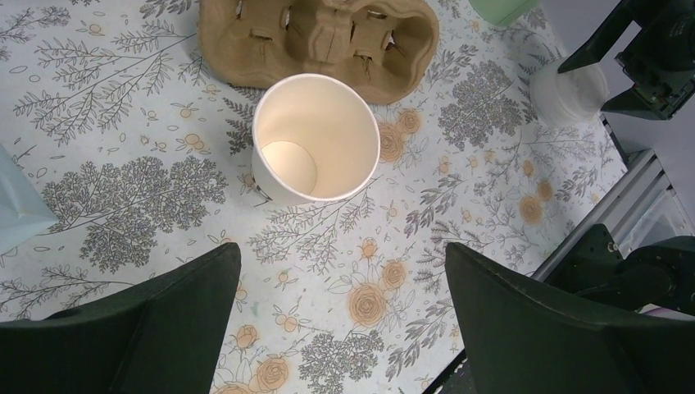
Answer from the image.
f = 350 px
The side offset from the fingertips to the cup seen at (x=568, y=93) works out to 0.286 m to the right.
Compared with the jaws, the brown pulp tray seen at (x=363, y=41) is off to the right.
The axial distance from the jaws to the brown pulp tray is 0.280 m.
Moving straight along its axis, the tool tip reaches the level of the cup seen at (x=568, y=93) after 0.316 m.
